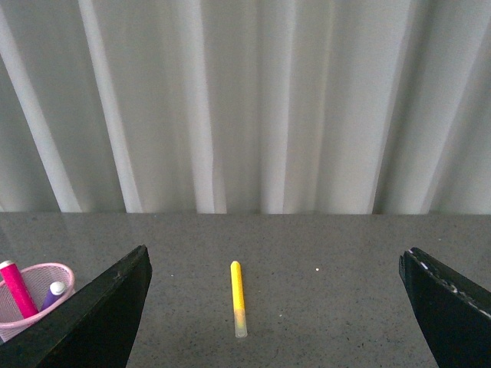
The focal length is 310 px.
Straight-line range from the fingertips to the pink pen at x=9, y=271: 37.4 centimetres.
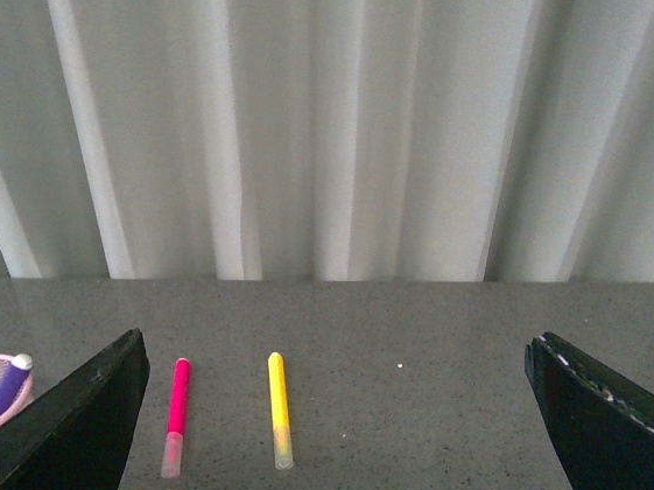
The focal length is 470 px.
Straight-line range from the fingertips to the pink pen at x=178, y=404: 38.4 centimetres.
